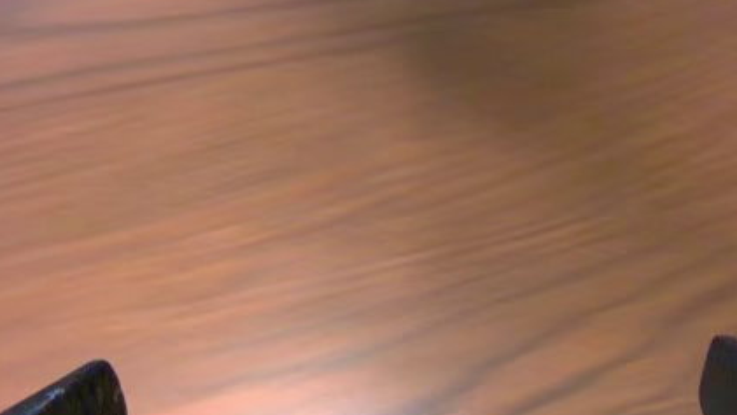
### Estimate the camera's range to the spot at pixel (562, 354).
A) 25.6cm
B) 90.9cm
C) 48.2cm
A

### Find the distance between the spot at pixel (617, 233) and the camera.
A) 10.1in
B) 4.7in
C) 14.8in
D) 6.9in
A

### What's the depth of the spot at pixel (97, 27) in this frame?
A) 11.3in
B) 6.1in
A

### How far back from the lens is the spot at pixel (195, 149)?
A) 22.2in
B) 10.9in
B

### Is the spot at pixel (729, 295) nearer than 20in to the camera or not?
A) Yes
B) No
A

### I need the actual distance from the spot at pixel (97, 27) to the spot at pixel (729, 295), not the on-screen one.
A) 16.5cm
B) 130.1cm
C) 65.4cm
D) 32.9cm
D

